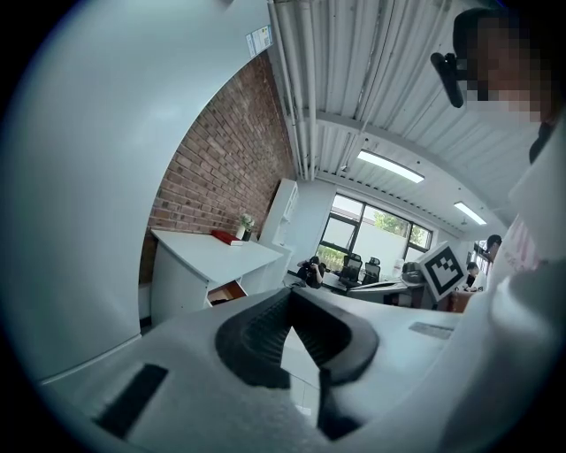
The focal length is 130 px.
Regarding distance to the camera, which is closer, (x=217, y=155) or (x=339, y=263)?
(x=217, y=155)

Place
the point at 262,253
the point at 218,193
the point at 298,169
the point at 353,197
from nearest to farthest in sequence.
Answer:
1. the point at 218,193
2. the point at 262,253
3. the point at 298,169
4. the point at 353,197

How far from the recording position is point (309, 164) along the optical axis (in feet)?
9.330

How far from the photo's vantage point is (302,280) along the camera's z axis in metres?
2.634

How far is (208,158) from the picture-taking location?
2.819 ft

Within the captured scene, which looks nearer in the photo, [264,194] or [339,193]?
[264,194]

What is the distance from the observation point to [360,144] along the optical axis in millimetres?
1968

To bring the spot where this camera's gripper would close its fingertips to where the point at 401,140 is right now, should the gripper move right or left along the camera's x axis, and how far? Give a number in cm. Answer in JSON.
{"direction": "right", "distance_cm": 166.2}

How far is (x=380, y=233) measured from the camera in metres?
3.366

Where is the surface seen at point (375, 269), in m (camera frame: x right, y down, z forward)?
(2.295, 1.209, 2.996)

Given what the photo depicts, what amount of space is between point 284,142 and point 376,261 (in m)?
3.540

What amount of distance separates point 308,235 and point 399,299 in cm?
325.1

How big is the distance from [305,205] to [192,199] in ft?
9.442

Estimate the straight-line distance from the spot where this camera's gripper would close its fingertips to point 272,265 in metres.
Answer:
1.584

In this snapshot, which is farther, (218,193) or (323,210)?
(323,210)

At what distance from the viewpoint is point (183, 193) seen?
768 mm

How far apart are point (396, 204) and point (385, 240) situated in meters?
1.050

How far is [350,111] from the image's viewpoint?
1.490m

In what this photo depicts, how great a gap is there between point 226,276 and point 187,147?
81.7 cm

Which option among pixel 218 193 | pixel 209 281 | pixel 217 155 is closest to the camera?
pixel 209 281

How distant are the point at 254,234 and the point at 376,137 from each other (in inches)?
94.36

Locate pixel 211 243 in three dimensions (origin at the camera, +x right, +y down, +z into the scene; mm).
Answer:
(-576, 159, 937)

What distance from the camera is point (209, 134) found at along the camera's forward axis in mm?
768

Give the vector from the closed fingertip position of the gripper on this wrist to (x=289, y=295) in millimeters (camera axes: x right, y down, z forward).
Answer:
(-6, 5, -10)

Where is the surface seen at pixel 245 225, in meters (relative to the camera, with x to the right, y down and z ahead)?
(-0.452, 0.024, 1.414)

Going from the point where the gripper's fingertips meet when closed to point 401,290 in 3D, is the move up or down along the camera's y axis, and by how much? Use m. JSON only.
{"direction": "down", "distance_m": 0.046}

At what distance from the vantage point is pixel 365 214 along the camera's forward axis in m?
3.494
